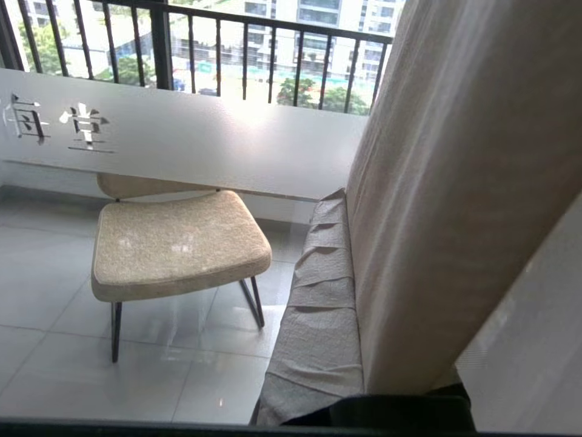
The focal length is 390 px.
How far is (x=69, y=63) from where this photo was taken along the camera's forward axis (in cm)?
187.6

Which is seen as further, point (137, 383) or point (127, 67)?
point (127, 67)

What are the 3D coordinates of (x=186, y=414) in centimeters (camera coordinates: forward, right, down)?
(131.9, -34.8, 65.3)

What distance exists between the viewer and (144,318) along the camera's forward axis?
161.9cm

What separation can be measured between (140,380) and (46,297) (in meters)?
0.603

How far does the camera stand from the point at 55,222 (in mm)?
2048

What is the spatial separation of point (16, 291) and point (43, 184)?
704 mm

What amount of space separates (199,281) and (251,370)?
16.19 inches

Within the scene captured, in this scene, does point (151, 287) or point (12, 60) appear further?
point (12, 60)

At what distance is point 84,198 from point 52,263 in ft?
1.602

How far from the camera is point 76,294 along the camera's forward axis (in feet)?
5.580

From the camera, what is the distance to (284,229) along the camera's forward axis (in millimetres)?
2045

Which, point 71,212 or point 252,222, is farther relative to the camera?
point 71,212

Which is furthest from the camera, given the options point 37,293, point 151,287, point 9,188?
point 9,188

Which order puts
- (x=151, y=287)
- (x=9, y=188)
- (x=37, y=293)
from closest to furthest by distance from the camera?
(x=151, y=287), (x=37, y=293), (x=9, y=188)

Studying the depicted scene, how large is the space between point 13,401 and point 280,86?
156.5cm

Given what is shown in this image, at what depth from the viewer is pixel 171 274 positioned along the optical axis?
1311 mm

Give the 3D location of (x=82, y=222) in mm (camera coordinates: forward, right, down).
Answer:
(2062, -1062, 22)

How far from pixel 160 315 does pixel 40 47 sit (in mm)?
1333

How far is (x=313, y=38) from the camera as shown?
1.717m

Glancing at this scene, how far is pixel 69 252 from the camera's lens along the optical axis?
1892mm

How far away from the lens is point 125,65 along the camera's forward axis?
73.72 inches

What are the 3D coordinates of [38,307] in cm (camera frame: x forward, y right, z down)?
(163.7, -101.9, 36.0)
